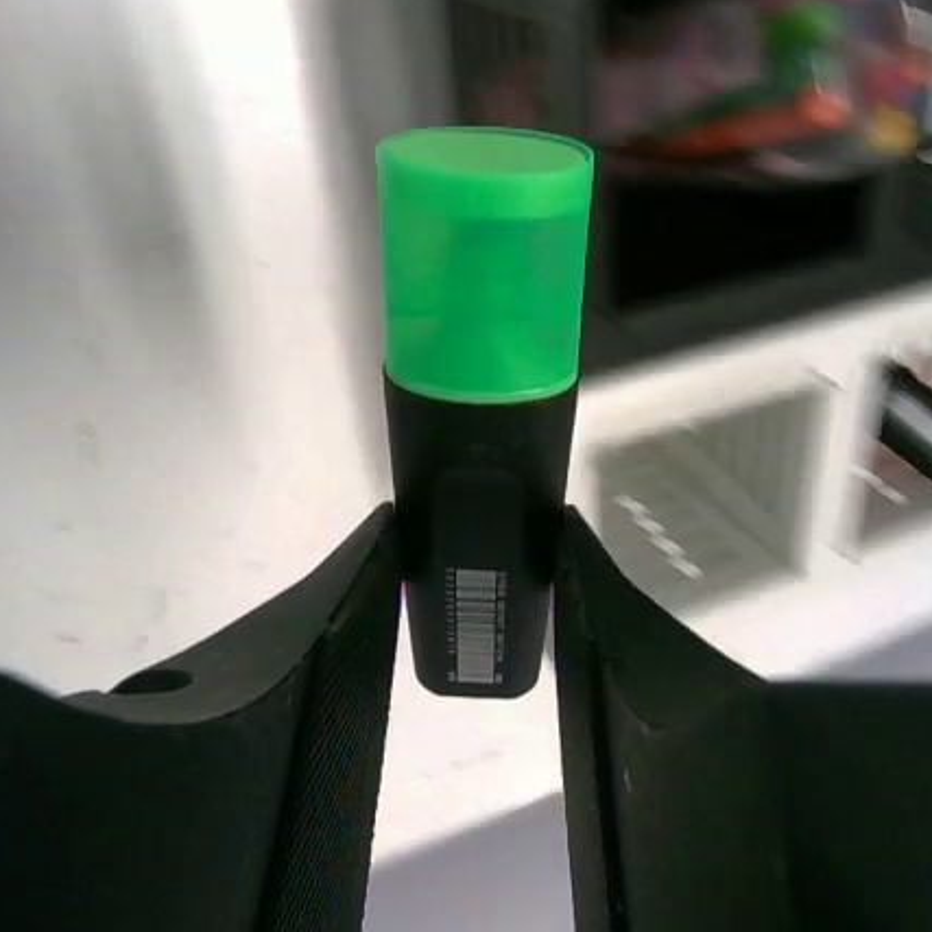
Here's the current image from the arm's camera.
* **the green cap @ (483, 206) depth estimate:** 0.101 metres
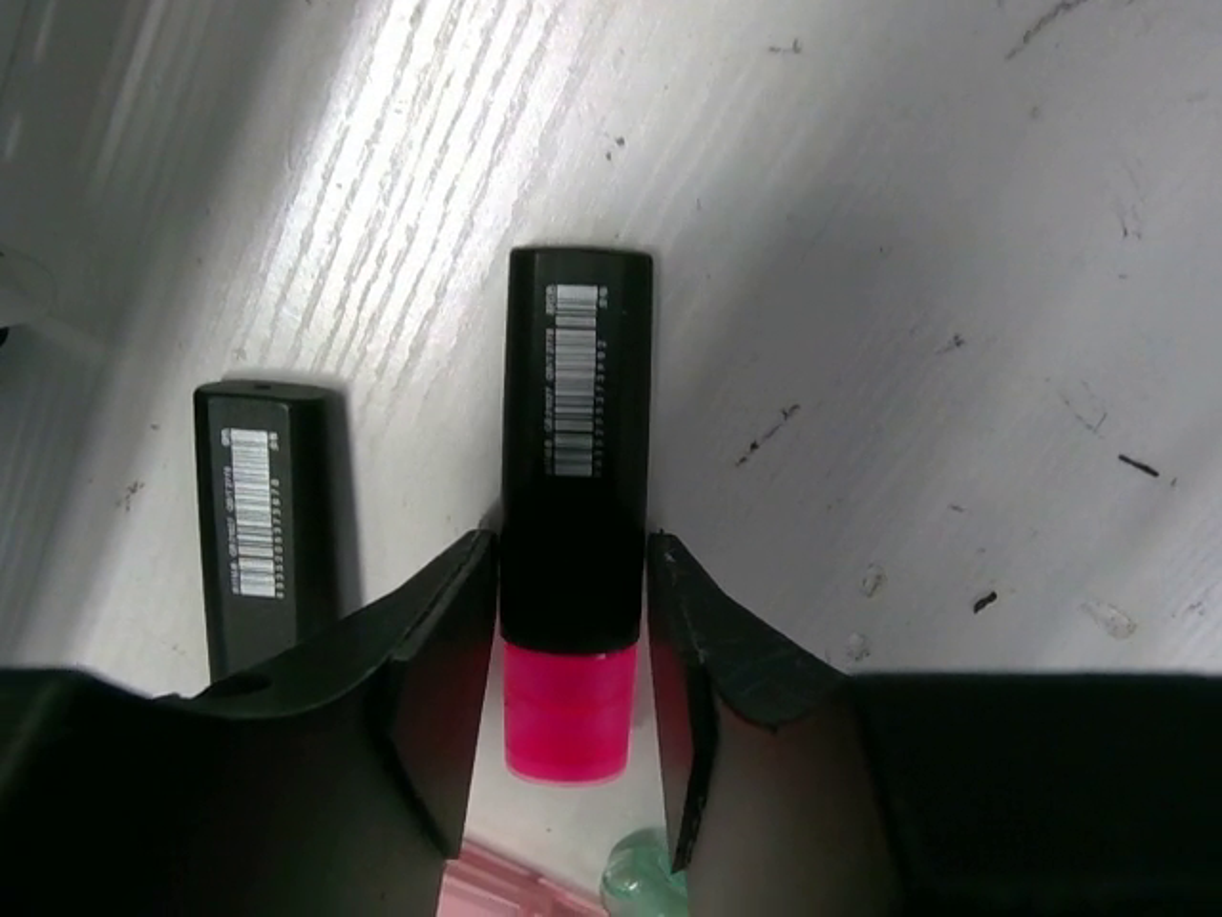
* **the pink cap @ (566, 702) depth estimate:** 0.144 metres
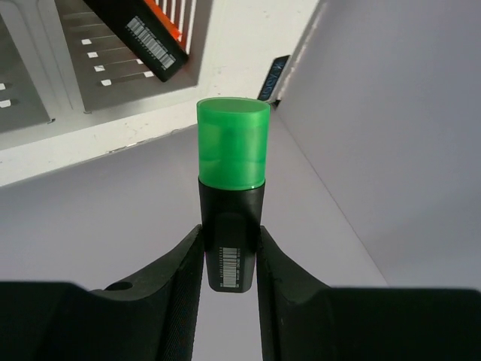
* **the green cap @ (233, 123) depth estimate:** 0.104 metres
